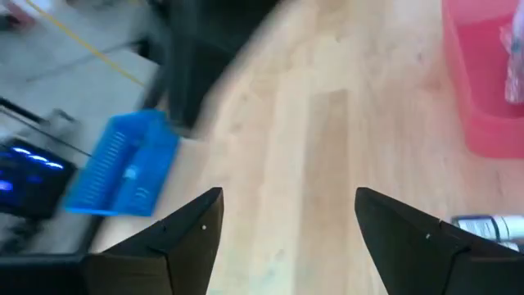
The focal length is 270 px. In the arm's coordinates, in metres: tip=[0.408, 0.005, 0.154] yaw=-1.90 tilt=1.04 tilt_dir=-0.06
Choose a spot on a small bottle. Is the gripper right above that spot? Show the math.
Small bottle: pixel (499, 229)
Where the gripper would land: (352, 272)
Error right in the picture ≈ 0.108 m
Error up in the picture ≈ 0.016 m
Picture right, in the arm's axes = (cos(yaw), sin(yaw)) = (cos(-1.90), sin(-1.90)) = (-0.323, -0.946)
Picture up, in the arm's axes = (-sin(yaw), cos(yaw)) = (0.946, -0.323)
Move = error right × picture right + error up × picture up = 0.108 × (-0.323, -0.946) + 0.016 × (0.946, -0.323) = (-0.020, -0.107) m
Target = tip + move = (0.408, 0.005) + (-0.020, -0.107) = (0.388, -0.102) m
Distance to move = √((-0.020)² + (-0.107)²) = 0.109 m
Lined up (within 0.02 m)? 0.109 ≥ 0.02, so no
